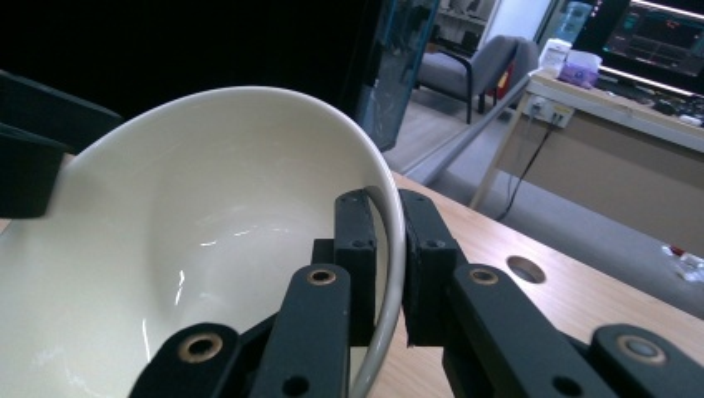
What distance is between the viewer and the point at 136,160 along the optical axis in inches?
4.98

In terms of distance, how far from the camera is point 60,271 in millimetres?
105

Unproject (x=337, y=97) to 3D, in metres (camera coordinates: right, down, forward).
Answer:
(-0.055, -0.420, 1.490)

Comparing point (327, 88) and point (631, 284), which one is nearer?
point (327, 88)

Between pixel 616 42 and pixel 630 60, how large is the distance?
4.00 inches

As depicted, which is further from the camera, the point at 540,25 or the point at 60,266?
the point at 540,25

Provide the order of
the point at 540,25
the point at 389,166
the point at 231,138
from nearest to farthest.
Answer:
the point at 231,138 < the point at 389,166 < the point at 540,25

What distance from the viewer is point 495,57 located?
3.349 m

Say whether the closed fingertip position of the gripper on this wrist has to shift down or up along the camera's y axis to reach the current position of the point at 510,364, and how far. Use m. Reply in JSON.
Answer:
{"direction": "down", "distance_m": 0.017}

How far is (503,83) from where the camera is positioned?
3.621 meters

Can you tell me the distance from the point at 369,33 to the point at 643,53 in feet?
4.027

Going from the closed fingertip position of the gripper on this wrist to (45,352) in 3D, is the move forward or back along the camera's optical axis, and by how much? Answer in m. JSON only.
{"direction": "back", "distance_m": 0.017}

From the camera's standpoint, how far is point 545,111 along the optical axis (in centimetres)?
142.6

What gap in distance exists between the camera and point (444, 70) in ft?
10.562

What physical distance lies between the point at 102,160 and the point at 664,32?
6.919 ft

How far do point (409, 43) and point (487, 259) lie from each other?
1615 mm

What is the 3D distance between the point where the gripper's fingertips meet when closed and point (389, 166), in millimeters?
2045

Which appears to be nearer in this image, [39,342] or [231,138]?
[39,342]

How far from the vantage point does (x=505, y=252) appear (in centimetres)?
47.4

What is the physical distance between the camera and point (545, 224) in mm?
1948

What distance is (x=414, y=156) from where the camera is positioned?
7.713 feet

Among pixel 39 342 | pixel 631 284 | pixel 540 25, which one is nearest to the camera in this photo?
pixel 39 342

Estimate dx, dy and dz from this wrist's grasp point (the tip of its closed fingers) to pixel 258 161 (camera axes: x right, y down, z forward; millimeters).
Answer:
(-46, -21, 31)

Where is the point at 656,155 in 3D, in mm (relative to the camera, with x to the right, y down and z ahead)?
(1097, -157, 1285)

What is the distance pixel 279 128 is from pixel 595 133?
156.4cm

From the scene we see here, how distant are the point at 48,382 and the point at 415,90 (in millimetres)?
3995

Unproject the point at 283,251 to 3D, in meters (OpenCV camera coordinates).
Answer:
(-0.029, 0.023, 0.156)
